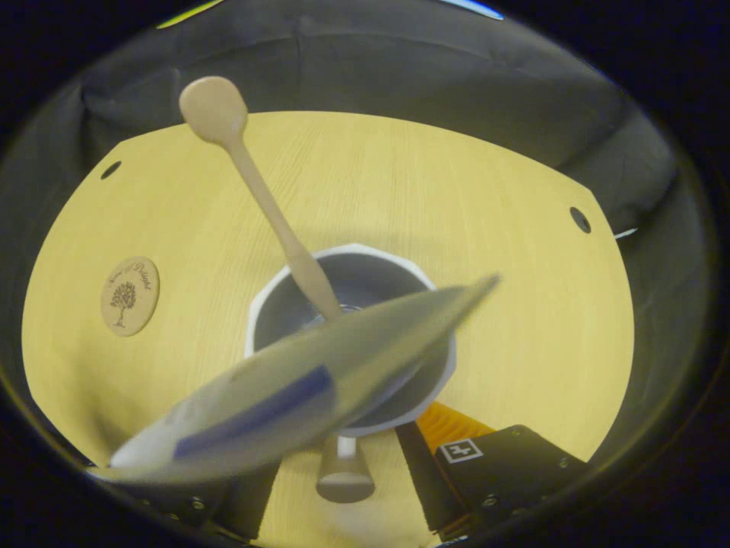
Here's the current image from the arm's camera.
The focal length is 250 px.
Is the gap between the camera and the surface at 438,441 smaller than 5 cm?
nope

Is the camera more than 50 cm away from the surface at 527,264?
nope

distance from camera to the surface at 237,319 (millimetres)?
About 169 mm from the camera.

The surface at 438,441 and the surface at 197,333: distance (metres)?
Just about 0.188 m.

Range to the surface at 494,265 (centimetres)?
It's about 21.8 cm away.

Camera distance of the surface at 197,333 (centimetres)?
I'd say 15.8 cm.

